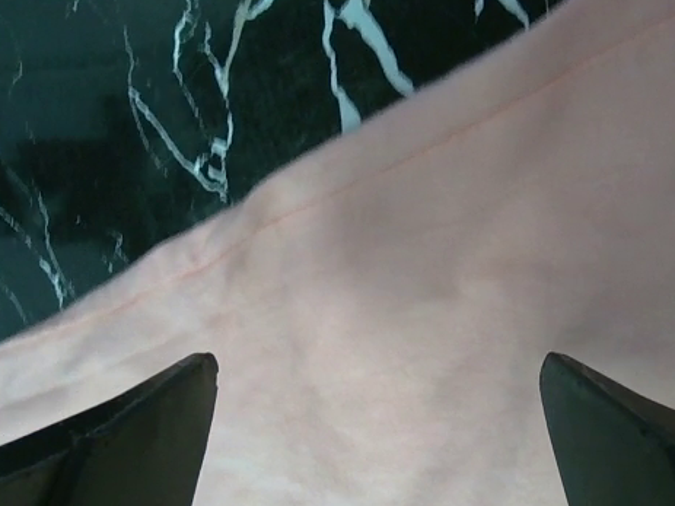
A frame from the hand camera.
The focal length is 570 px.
Give the depth of point column 158, row 344 relative to the camera. Use centimeters. Number only.
21.1

how far away is point column 500, row 25 from the camera in this shot
Use centimeters. Number only.
12.8

What's the z-distance of point column 35, row 31 from the camera in centimeters? Number only.
18.0

With point column 615, row 37 as zero, what's the depth of point column 155, row 152 in centimeters? Number only.
6.0

How far away does point column 508, row 287 sit from the point where this was shot in centimeters? Number only.
15.0

